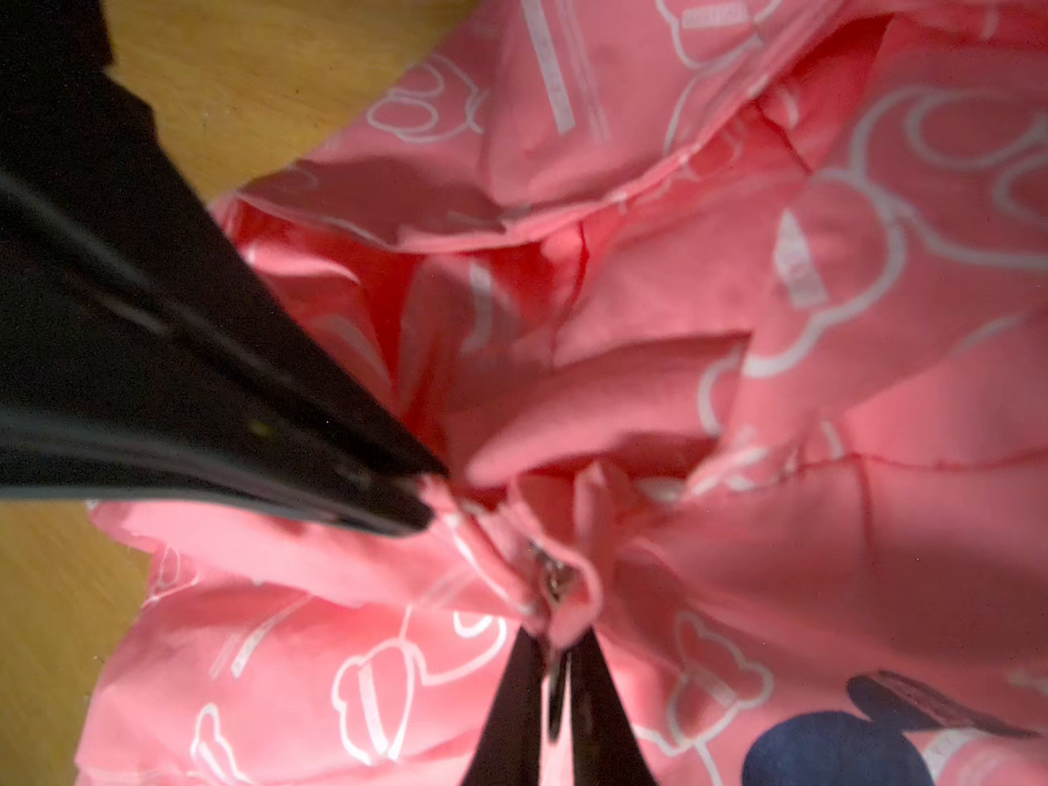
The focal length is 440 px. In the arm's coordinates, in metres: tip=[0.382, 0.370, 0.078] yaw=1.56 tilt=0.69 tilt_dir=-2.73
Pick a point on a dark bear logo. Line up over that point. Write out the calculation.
Dark bear logo: pixel (837, 754)
Where the gripper would land: (542, 645)
Error right in the picture ≈ 0.062 m
Error up in the picture ≈ -0.027 m
Picture right, in the arm's axes = (cos(yaw), sin(yaw)) = (cos(1.56), sin(1.56)) = (0.011, 1.000)
Picture up, in the arm's axes = (-sin(yaw), cos(yaw)) = (-1.000, 0.011)
Move = error right × picture right + error up × picture up = 0.062 × (0.011, 1.000) + (-0.027) × (-1.000, 0.011) = (0.028, 0.062) m
New position = tip + move = (0.382, 0.370) + (0.028, 0.062) = (0.410, 0.432) m
Length of the move = √(0.028² + 0.062²) = 0.068 m
Lined up before moving (within 0.02 m)? 0.068 ≥ 0.02, so no
